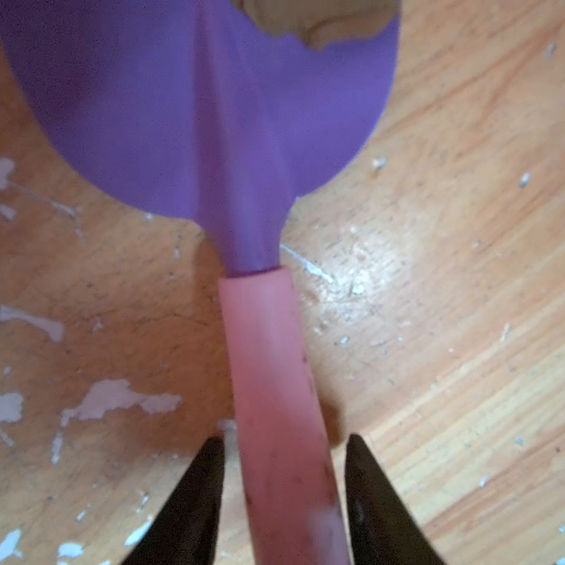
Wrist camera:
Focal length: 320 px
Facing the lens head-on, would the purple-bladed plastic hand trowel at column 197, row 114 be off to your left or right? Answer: right
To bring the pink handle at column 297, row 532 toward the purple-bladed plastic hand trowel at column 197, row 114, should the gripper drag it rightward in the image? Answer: no
